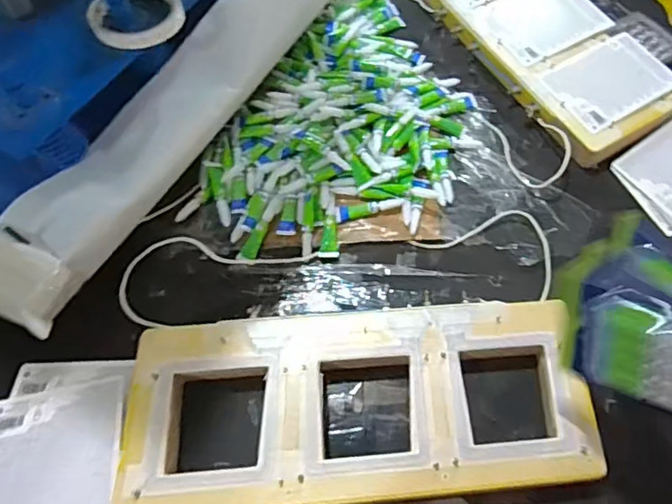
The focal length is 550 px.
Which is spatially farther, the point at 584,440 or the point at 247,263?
the point at 247,263

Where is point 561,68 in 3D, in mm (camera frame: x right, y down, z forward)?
(306, -249, 686)

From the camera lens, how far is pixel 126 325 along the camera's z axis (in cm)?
62.3

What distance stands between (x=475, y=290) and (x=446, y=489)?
8.20 inches

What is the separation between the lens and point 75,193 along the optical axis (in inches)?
23.65

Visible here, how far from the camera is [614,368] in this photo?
406 mm

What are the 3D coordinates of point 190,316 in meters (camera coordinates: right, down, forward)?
(-0.147, 0.064, 0.629)

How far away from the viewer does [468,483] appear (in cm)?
49.3

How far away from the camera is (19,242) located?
1.876ft

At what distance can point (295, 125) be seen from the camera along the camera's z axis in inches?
26.81

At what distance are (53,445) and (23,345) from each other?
0.095 m

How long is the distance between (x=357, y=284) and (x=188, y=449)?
223mm

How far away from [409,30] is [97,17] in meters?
0.407

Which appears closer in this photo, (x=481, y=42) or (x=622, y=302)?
(x=622, y=302)

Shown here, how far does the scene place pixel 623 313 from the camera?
38.2 centimetres

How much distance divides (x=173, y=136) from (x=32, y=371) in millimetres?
270

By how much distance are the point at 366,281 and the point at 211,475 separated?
23.4 cm

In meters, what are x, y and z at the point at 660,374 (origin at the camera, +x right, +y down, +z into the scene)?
(0.235, 0.089, 0.376)

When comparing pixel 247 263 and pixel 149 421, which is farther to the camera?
pixel 247 263

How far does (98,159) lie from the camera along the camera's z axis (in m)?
0.616

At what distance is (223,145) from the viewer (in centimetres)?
70.0

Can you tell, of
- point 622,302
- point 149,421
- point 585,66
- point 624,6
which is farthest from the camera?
point 624,6

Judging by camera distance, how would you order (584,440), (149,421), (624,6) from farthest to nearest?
(624,6) > (149,421) > (584,440)
